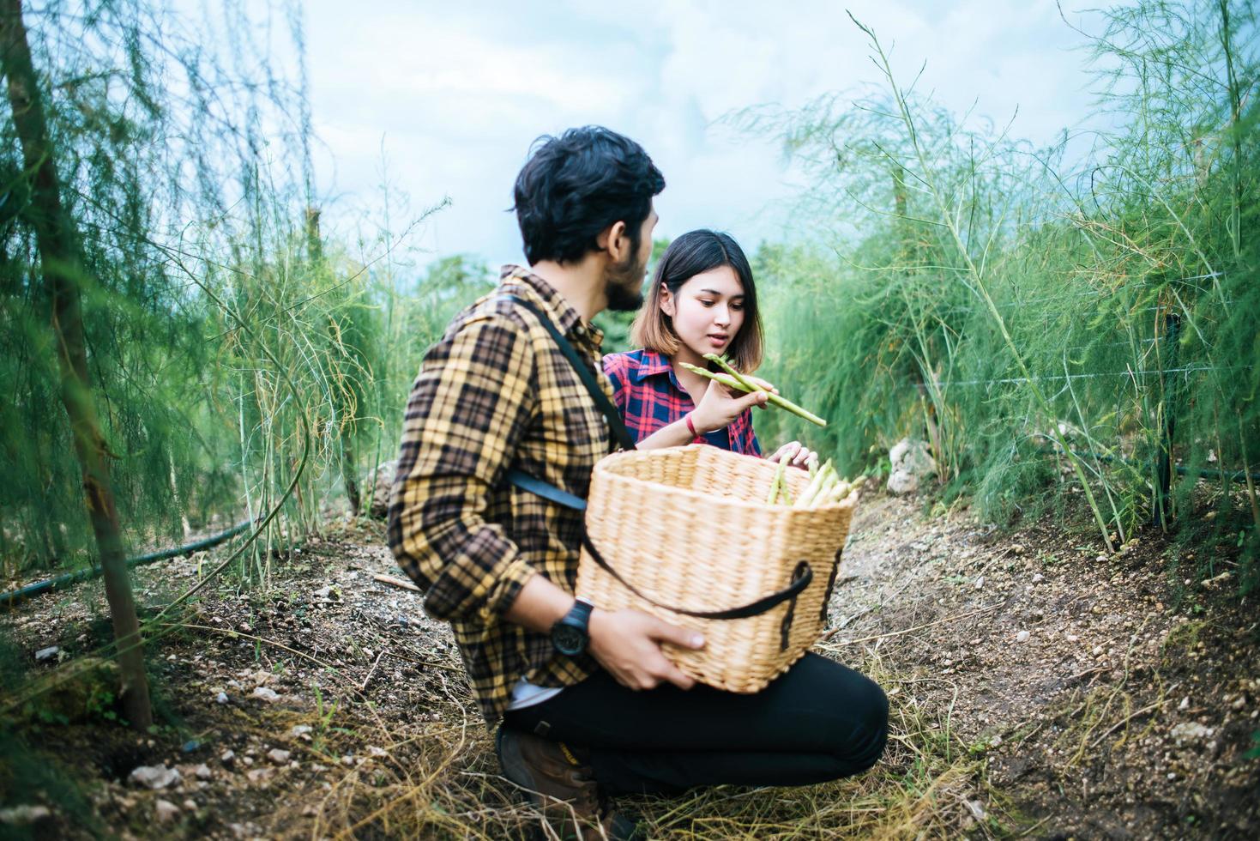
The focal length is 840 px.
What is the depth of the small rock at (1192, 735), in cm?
179.5
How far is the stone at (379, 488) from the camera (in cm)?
439.5
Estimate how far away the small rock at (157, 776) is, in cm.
146.7
